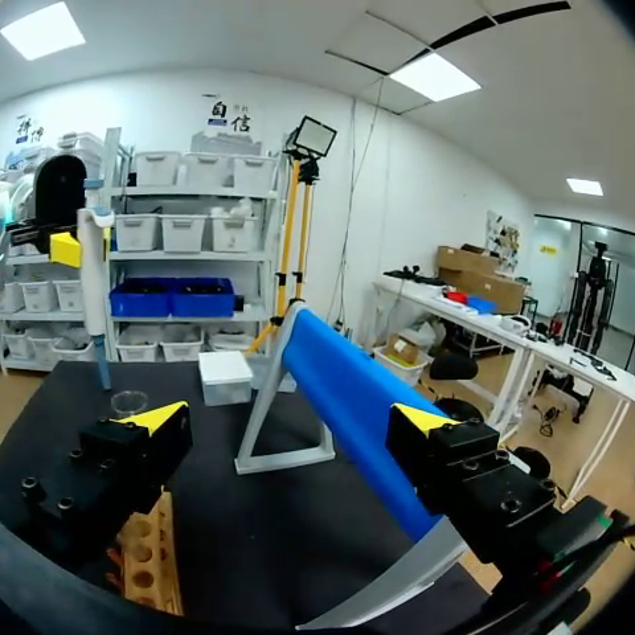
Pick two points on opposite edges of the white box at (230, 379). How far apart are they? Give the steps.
Physical size ≈ 10.3 cm
Endpoints: (201, 379), (252, 379)
Size in the image = 252 − 201 = 51 px
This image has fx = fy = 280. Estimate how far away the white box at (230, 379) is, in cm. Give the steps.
Depth = focal length × physical size ÷ size in the image = 280 × 10.3 ÷ 51 = 56.5 cm
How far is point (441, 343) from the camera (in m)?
2.75
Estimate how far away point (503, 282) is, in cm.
241.0
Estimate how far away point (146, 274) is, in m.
2.10
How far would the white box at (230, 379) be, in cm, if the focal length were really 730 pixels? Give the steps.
Depth = focal length × physical size ÷ size in the image = 730 × 10.3 ÷ 51 = 147.4 cm
